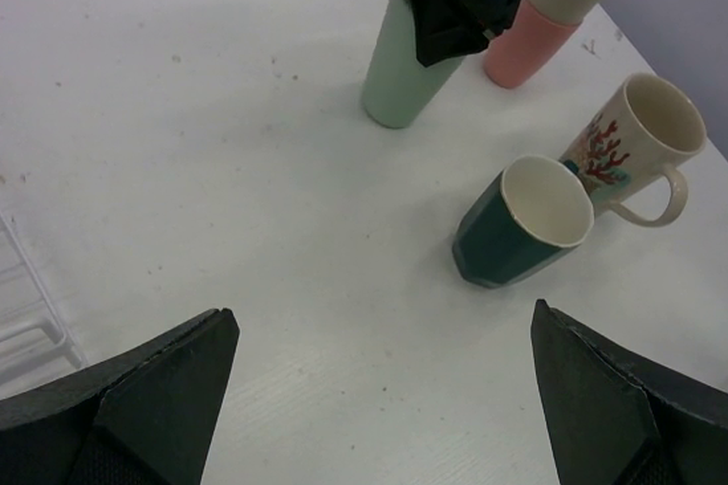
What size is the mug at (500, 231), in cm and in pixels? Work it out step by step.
Actual size ≈ 12.3 cm
Edge pixels: (455, 260), (578, 183)
Size in pixels = sqrt((578 - 455)^2 + (260 - 183)^2) = 145 px
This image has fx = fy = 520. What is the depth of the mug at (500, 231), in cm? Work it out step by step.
Distance = focal length * actual size / size in pixels = 520 * 12.3 / 145 = 44.1 cm
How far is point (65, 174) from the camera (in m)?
0.387
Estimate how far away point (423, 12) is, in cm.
37.2
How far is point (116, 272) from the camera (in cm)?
37.0
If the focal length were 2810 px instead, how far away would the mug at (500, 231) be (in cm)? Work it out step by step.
Distance = focal length * actual size / size in pixels = 2810 * 12.3 / 145 = 238.4 cm
